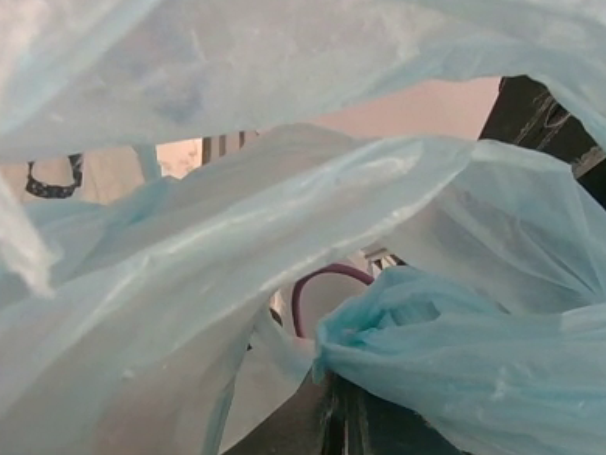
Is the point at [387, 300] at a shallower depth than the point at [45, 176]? yes
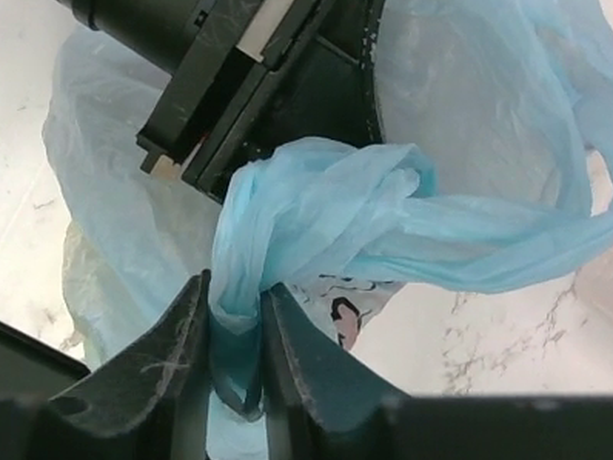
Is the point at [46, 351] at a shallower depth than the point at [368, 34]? no
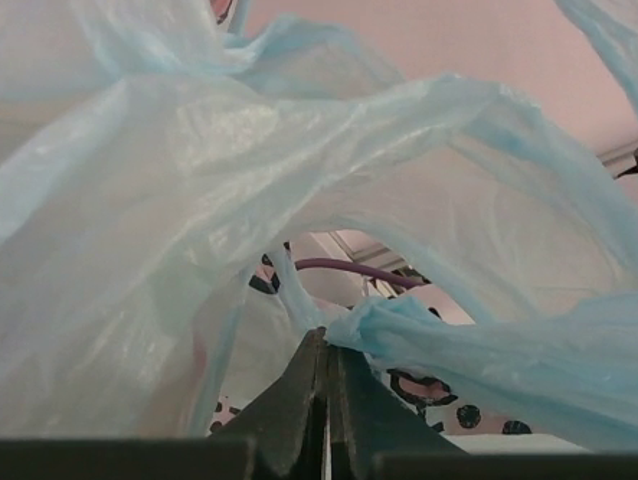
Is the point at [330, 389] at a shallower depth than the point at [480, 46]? yes
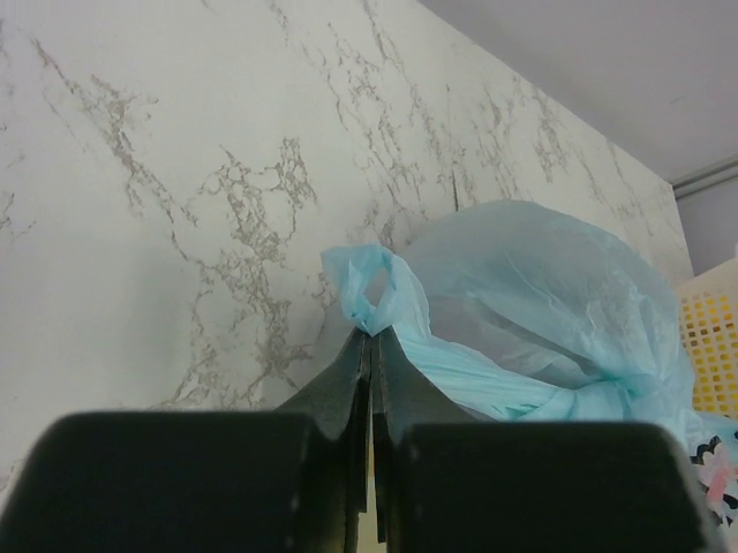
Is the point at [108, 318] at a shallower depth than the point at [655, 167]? yes
